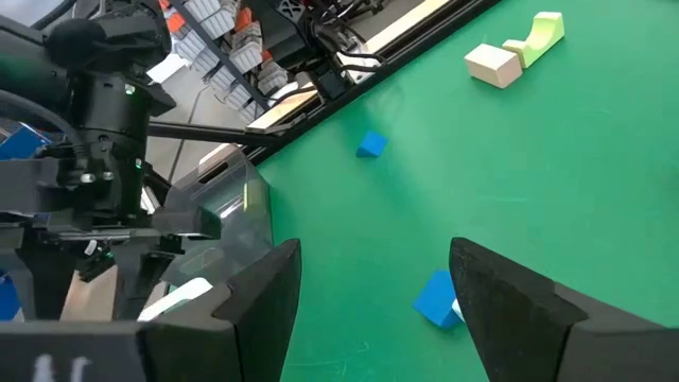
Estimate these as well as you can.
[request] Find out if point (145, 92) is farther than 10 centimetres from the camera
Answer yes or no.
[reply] Yes.
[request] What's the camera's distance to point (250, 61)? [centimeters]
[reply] 248.8
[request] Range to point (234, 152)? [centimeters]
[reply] 52.0
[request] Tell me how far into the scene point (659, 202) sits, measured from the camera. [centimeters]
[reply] 24.2
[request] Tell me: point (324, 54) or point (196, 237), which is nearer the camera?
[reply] point (196, 237)
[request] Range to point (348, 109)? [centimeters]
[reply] 55.5
